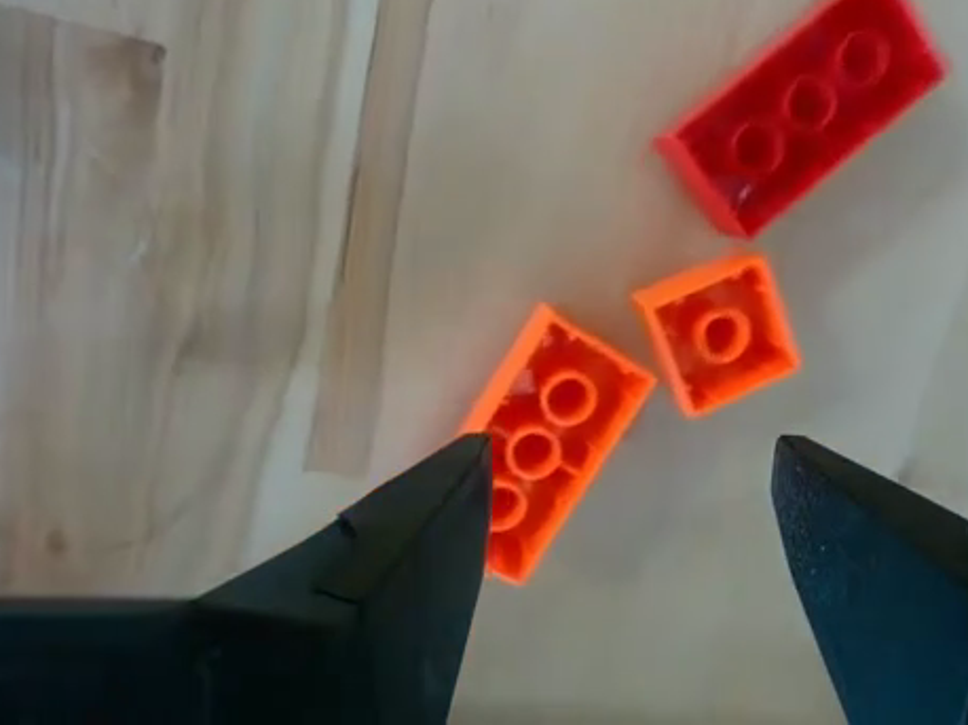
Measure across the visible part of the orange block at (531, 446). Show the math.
Physical size ≈ 3.4 cm
Opposite edges: (473, 408), (588, 483)
Size in the image = √((588 - 473)² + (483 - 408)²) = 137 px
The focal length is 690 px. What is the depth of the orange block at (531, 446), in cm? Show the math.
Distance = focal length · physical size / size in the image = 690 · 3.4 / 137 = 17.1 cm
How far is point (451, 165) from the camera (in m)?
0.171
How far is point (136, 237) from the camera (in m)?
0.161
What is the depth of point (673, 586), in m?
0.212
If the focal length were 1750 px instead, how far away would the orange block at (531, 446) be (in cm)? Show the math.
Distance = focal length · physical size / size in the image = 1750 · 3.4 / 137 = 43.4 cm
